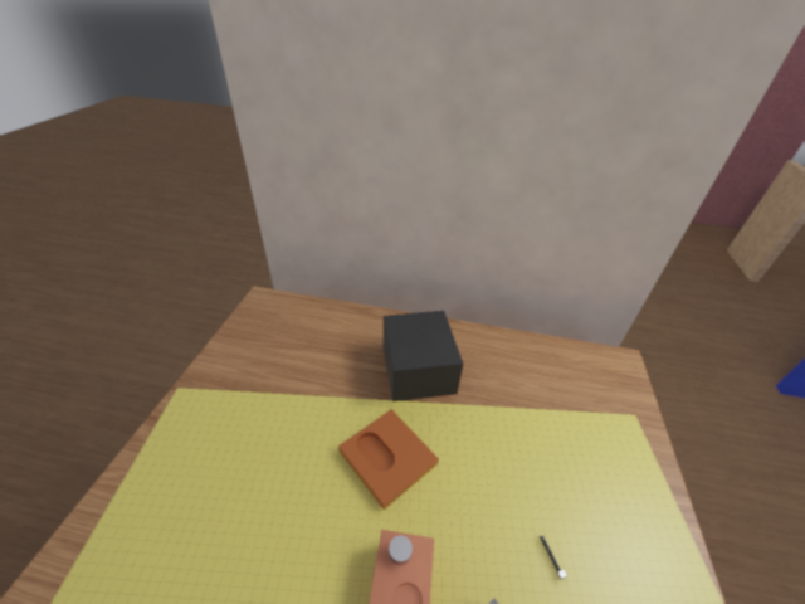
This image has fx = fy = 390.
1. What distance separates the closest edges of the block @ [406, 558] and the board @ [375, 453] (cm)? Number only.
3.5
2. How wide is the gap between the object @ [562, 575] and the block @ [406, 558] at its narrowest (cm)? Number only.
12.4
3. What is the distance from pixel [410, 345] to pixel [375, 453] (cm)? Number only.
15.4
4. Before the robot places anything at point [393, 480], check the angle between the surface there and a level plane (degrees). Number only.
0
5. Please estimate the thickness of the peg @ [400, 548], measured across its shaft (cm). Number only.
2.2
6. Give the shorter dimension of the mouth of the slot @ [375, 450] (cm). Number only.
3.2
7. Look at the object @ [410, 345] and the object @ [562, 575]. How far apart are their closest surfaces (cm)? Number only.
20.8
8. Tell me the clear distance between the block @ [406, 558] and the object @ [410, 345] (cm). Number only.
18.7
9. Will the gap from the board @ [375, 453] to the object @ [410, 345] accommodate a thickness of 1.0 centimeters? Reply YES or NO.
YES.
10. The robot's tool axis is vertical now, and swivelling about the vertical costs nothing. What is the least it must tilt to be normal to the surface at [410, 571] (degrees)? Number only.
1
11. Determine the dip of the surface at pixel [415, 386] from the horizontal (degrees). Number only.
90
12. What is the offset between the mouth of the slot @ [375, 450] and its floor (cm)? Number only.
1.0
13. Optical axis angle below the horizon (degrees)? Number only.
41
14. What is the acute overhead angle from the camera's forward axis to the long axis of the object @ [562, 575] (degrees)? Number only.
19
